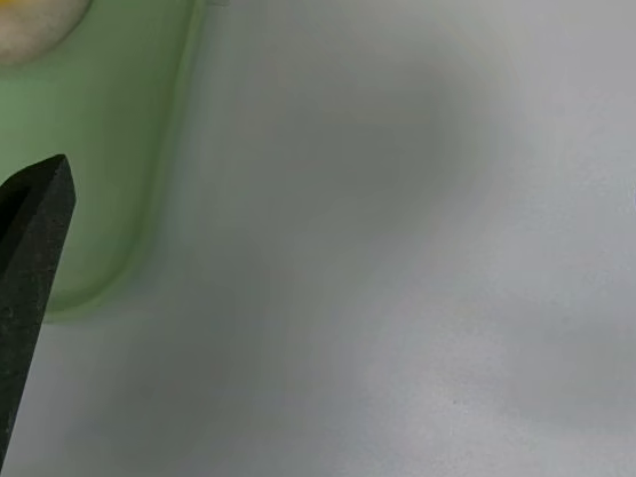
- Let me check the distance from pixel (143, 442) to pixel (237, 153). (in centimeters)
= 9.7
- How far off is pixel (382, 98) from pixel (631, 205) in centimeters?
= 8.3
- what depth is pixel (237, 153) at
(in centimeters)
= 23.4
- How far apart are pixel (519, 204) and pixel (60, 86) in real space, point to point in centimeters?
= 15.0
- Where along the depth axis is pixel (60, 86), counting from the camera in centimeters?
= 23.3
